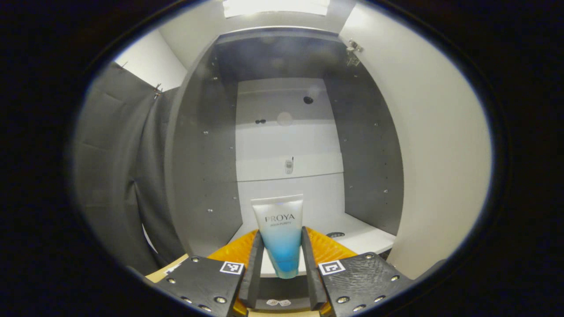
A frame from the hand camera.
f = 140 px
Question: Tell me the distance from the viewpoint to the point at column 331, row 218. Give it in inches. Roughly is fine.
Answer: 17 inches, roughly.

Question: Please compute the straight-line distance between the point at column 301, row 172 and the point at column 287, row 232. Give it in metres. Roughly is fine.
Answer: Best guess: 0.36 metres.

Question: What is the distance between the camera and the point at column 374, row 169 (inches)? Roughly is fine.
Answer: It's about 11 inches away.

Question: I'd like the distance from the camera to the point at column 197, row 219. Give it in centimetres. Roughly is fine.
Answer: Estimated at 19 centimetres.

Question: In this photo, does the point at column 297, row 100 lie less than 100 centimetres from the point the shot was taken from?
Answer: Yes.

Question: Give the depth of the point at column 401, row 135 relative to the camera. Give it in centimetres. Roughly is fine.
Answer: That's 18 centimetres.

